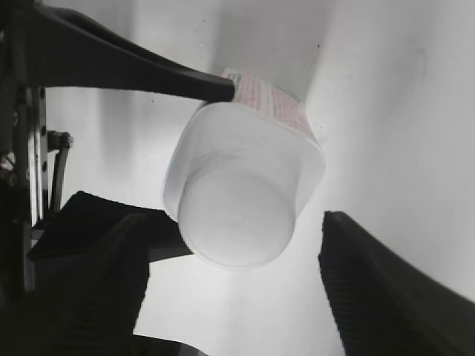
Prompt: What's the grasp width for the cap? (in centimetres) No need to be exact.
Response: 4 cm

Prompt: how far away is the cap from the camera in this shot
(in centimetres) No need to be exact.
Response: 12 cm

